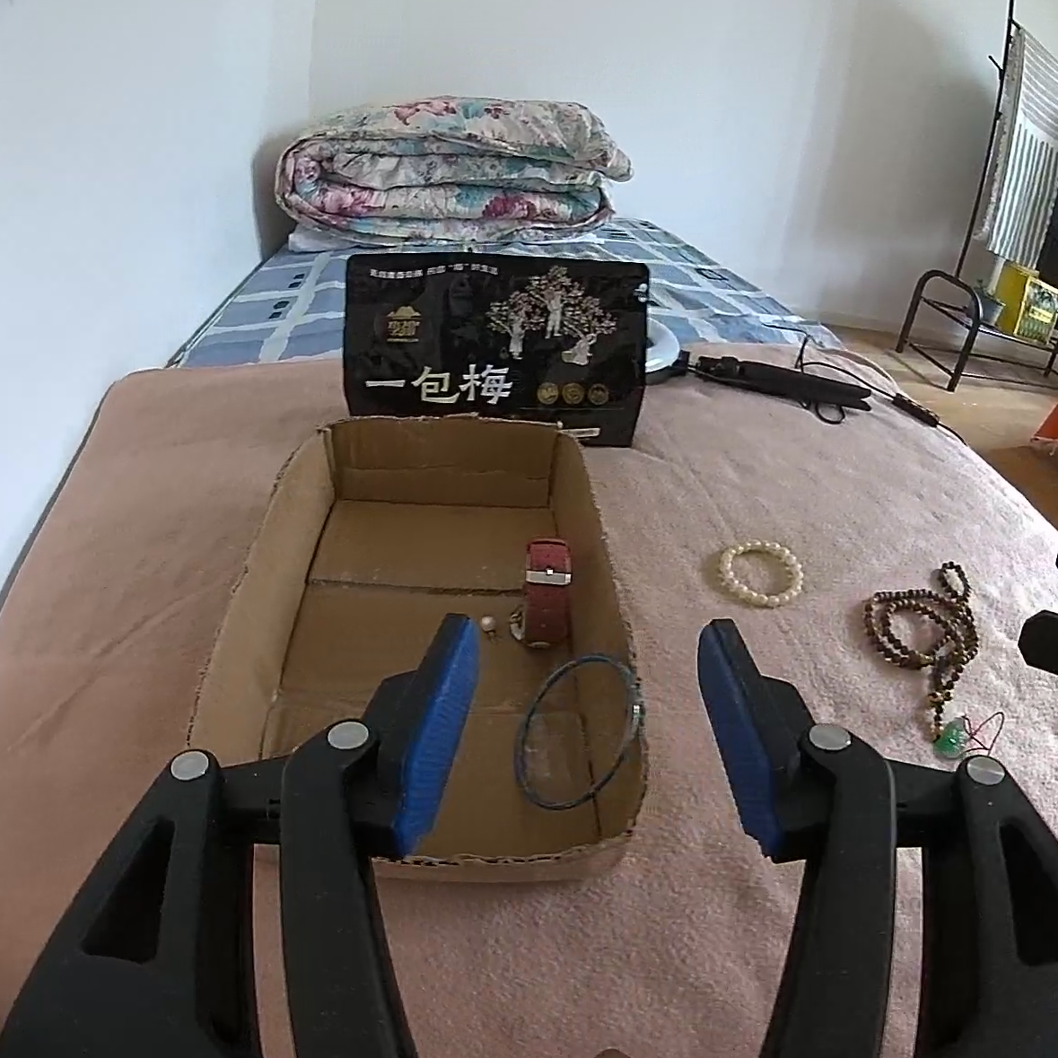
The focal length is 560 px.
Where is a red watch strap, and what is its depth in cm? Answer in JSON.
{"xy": [547, 592], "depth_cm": 25.4}
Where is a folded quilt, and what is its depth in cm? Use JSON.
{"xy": [449, 169], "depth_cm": 96.1}
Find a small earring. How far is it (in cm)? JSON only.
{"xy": [491, 628], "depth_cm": 28.8}
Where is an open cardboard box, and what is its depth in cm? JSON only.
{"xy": [274, 541], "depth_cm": 25.6}
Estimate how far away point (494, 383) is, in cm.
41.5
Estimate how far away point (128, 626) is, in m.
0.239
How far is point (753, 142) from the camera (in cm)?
150.2
